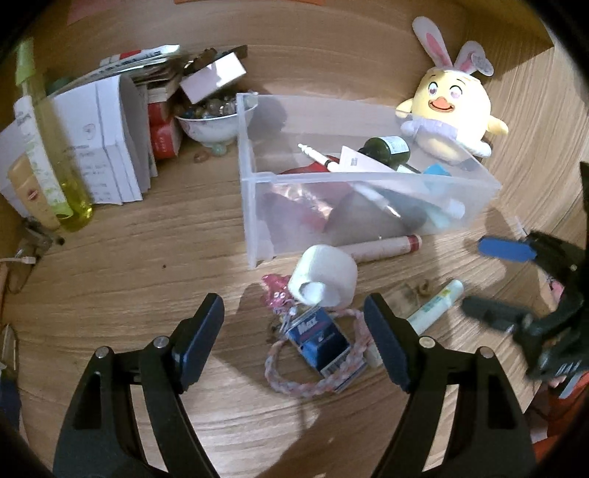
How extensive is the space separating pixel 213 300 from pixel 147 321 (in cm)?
7.3

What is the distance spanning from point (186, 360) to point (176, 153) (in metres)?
0.24

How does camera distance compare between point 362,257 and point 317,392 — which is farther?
point 362,257

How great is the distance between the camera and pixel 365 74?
0.30 meters

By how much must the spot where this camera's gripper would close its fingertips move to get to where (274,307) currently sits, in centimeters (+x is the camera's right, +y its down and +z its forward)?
(-1.2, 1.1, 1.1)

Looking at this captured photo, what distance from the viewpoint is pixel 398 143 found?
23.4 centimetres

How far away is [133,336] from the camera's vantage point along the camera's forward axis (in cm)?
11.4

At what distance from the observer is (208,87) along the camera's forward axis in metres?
0.20

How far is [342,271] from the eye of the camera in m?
0.13

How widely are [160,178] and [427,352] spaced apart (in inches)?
10.84

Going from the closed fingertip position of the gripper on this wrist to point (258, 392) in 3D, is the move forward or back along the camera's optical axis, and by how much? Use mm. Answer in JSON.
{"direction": "back", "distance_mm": 24}

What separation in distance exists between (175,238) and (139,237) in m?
0.04

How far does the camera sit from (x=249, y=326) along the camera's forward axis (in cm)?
13.3

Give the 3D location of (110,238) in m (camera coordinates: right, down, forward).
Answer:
(-0.172, 0.001, 0.160)

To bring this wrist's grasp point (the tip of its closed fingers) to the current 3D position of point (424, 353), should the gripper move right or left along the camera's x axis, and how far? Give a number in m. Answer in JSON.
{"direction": "right", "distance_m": 0.046}

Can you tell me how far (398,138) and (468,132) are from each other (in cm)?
15.1

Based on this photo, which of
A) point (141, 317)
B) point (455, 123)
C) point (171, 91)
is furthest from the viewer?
point (455, 123)

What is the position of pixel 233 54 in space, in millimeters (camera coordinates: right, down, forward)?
(-69, -209, 188)

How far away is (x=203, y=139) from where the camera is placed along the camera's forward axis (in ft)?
0.78

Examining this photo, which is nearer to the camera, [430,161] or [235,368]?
[235,368]

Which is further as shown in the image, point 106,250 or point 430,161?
point 430,161

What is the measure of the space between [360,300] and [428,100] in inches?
13.81

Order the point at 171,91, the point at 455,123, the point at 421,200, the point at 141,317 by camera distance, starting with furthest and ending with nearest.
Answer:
the point at 455,123 → the point at 171,91 → the point at 421,200 → the point at 141,317

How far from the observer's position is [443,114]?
26.1cm

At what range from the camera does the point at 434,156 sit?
0.838ft

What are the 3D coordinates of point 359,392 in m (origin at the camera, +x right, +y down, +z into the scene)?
(0.040, 0.094, 0.110)

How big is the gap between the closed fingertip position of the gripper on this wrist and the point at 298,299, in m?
0.01
